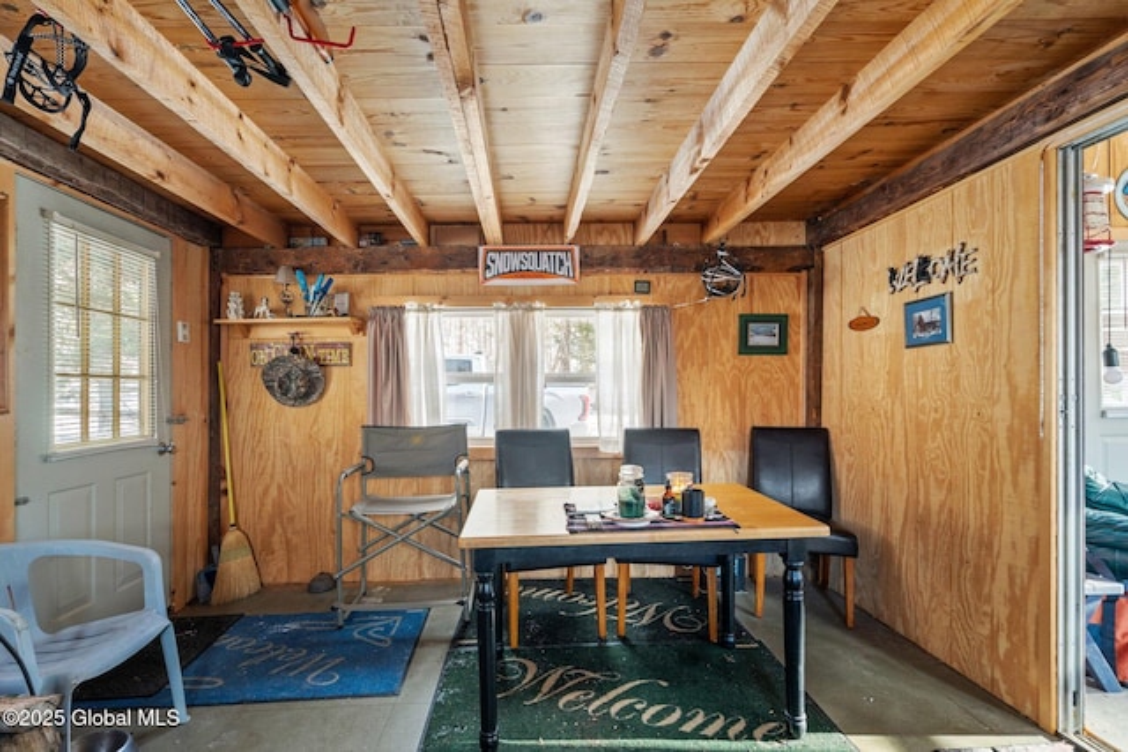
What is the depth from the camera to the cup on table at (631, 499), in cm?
204.9
